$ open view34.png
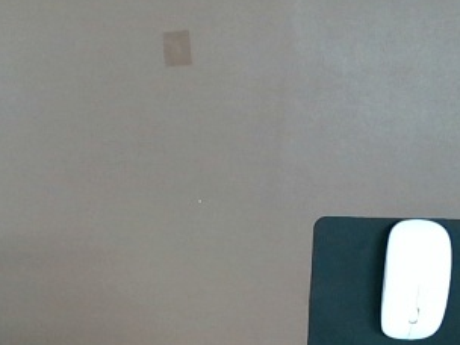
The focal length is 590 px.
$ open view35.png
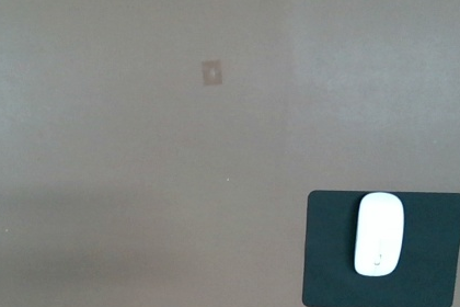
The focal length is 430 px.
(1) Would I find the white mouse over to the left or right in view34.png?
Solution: right
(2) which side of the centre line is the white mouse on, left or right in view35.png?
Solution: right
